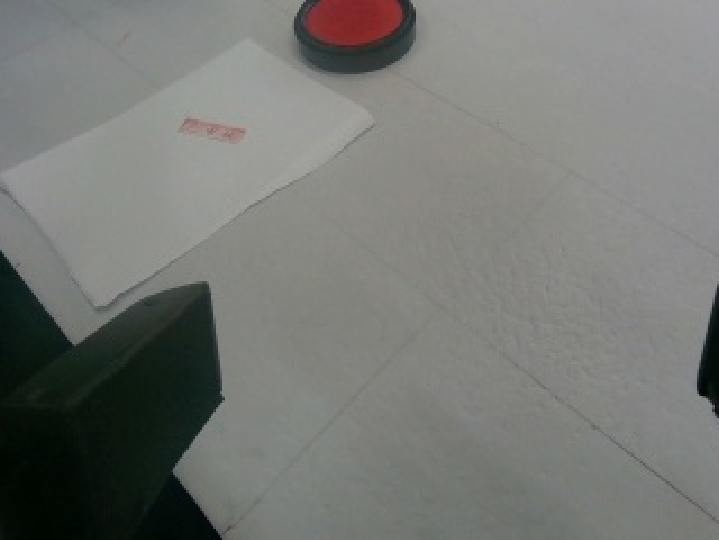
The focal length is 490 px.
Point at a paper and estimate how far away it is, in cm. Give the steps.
Location: (138, 187)
Endpoints: (51, 240), (304, 76)
Apparent size = √((304 − 51)² + (240 − 76)²) = 302 px
Physical size ≈ 14.7 cm
Distance from the camera = focal length × physical size / apparent size = 490 × 14.7 / 302 = 23.9 cm
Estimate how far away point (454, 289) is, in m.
0.20
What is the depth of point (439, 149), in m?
0.23
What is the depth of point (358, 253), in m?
0.21
